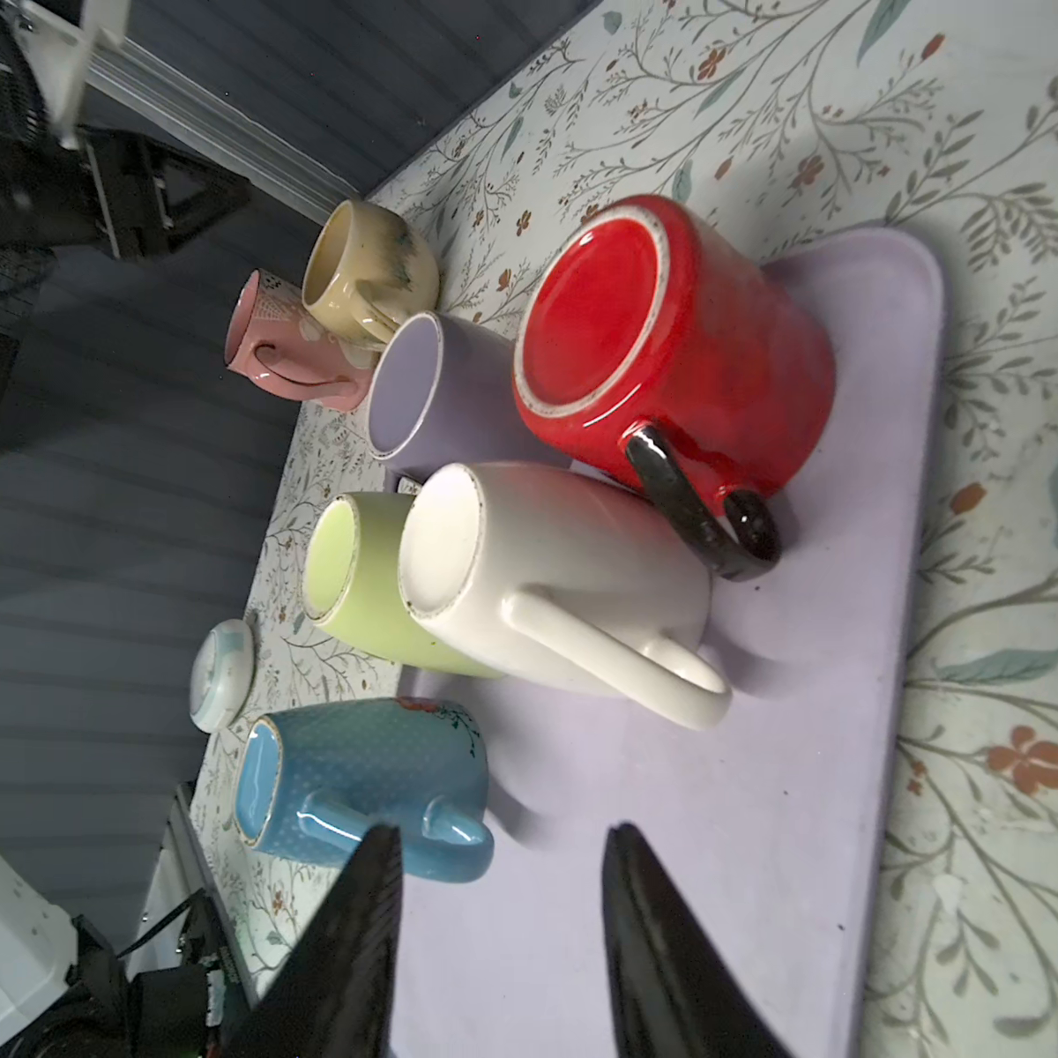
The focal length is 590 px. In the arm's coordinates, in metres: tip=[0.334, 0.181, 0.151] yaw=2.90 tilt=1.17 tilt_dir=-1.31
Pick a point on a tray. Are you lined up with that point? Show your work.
Tray: pixel (754, 802)
Going straight down, the gripper lands at: (847, 844)
Error right in the picture ≈ -0.028 m
Error up in the picture ≈ 0.012 m
Picture right, in the arm's axes = (cos(yaw), sin(yaw)) = (cos(2.90), sin(2.90)) = (-0.971, 0.239)
Picture up, in the arm's axes = (-sin(yaw), cos(yaw)) = (-0.239, -0.971)
Move = error right * picture right + error up * picture up = -0.028 * (-0.971, 0.239) + 0.012 * (-0.239, -0.971) = (0.024, -0.018) m
Goal = tip + move = (0.334, 0.181) + (0.024, -0.018) = (0.358, 0.163) m
Length of the move = sqrt(0.024^2 + (-0.018)^2) = 0.030 m
Lined up (within 0.02 m)? 0.030 >= 0.02, so no
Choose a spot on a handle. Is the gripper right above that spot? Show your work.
Handle: pixel (671, 692)
Going straight down, the gripper lands at: (847, 844)
Error right in the picture ≈ -0.024 m
Error up in the picture ≈ 0.039 m
Picture right, in the arm's axes = (cos(yaw), sin(yaw)) = (cos(2.90), sin(2.90)) = (-0.971, 0.239)
Picture up, in the arm's axes = (-sin(yaw), cos(yaw)) = (-0.239, -0.971)
Move = error right * picture right + error up * picture up = -0.024 * (-0.971, 0.239) + 0.039 * (-0.239, -0.971) = (0.014, -0.044) m
Goal = tip + move = (0.334, 0.181) + (0.014, -0.044) = (0.348, 0.137) m
Length of the move = sqrt(0.014^2 + (-0.044)^2) = 0.046 m
Lined up (within 0.02 m)? 0.046 >= 0.02, so no
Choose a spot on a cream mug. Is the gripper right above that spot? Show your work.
Cream mug: pixel (371, 273)
Going straight down, the gripper lands at: (847, 844)
Error right in the picture ≈ -0.217 m
Error up in the picture ≈ 0.352 m
Picture right, in the arm's axes = (cos(yaw), sin(yaw)) = (cos(2.90), sin(2.90)) = (-0.971, 0.239)
Picture up, in the arm's axes = (-sin(yaw), cos(yaw)) = (-0.239, -0.971)
Move = error right * picture right + error up * picture up = -0.217 * (-0.971, 0.239) + 0.352 * (-0.239, -0.971) = (0.127, -0.394) m
Goal = tip + move = (0.334, 0.181) + (0.127, -0.394) = (0.461, -0.213) m
Length of the move = sqrt(0.127^2 + (-0.394)^2) = 0.414 m
Lined up (within 0.02 m)? 0.414 >= 0.02, so no
